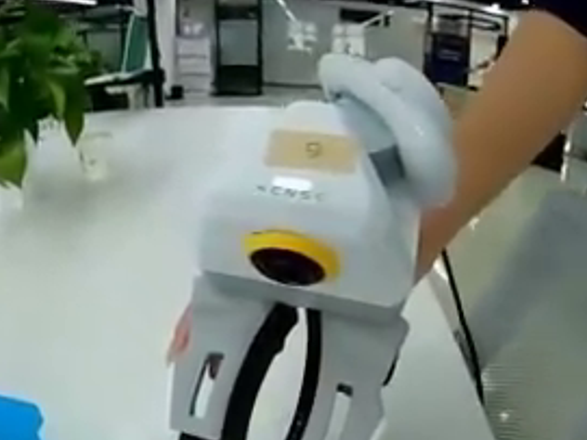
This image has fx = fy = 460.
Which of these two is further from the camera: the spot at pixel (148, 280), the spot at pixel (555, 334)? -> the spot at pixel (148, 280)
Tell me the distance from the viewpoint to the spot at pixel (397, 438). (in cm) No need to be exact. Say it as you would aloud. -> twenty-seven centimetres
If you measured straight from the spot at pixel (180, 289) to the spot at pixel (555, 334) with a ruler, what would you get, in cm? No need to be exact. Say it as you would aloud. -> thirty-four centimetres
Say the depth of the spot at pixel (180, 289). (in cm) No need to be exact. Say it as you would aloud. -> forty-three centimetres
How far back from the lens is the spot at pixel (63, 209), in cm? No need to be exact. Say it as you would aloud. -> sixty-four centimetres
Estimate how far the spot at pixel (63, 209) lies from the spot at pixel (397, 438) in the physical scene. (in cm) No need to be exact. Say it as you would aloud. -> fifty-eight centimetres
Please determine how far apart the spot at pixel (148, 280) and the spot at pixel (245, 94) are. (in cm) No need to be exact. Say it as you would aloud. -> five hundred ninety-one centimetres
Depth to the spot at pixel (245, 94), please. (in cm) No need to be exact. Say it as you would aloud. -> six hundred six centimetres
